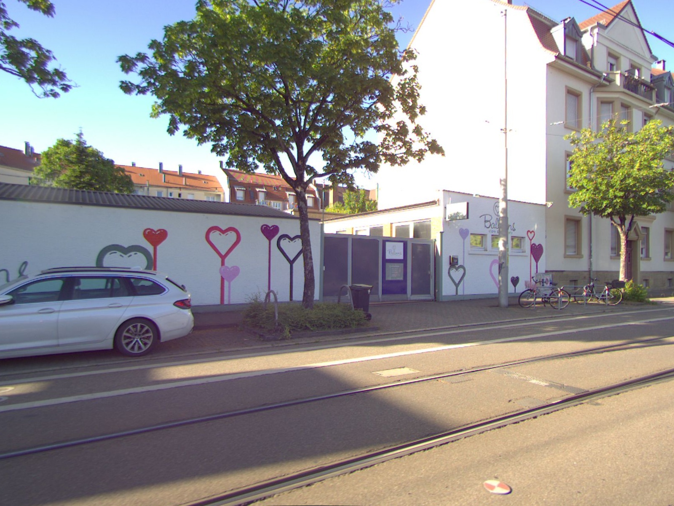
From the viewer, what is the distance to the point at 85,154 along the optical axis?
42.0m

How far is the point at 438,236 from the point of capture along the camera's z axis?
1651 centimetres

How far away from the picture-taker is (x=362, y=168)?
37.7ft

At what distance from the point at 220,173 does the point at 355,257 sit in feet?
209

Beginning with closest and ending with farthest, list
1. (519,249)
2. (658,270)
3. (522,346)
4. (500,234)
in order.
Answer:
(522,346) < (500,234) < (519,249) < (658,270)

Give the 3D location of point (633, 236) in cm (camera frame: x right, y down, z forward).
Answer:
(1721, -90, 2505)

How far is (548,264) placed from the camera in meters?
20.8

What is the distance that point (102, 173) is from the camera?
1701 inches

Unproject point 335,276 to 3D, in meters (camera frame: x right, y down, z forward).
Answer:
(-0.06, 0.78, 14.20)

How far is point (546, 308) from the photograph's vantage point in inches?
586

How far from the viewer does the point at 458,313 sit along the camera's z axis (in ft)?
42.8

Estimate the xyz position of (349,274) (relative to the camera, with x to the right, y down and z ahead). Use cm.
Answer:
(41, 73, 1448)

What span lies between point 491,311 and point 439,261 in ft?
11.9

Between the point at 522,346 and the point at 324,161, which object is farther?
the point at 324,161

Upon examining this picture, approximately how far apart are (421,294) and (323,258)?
183 inches

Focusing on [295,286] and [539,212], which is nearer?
[295,286]

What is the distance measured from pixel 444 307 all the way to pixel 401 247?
291cm

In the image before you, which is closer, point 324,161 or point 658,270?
point 324,161

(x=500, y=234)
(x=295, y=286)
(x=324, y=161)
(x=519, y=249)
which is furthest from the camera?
(x=519, y=249)

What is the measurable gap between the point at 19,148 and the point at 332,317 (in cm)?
6850

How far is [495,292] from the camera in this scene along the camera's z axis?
18.5 metres

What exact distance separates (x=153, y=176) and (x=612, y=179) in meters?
65.0

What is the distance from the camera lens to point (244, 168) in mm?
11365
